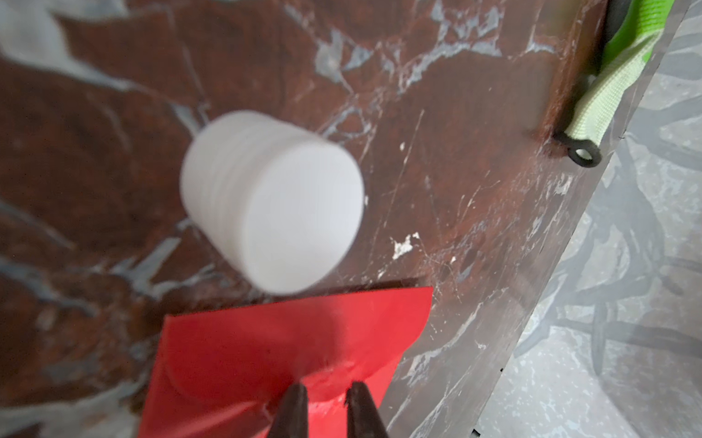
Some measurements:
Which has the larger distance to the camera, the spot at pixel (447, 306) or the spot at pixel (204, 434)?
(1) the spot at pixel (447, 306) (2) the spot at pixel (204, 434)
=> 1
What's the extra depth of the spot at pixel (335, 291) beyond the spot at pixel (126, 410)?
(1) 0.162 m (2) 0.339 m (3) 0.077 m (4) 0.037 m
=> 4
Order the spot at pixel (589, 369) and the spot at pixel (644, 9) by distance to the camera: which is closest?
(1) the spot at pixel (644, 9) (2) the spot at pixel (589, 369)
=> 1
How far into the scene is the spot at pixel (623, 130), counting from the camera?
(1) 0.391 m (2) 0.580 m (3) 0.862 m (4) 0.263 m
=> 1
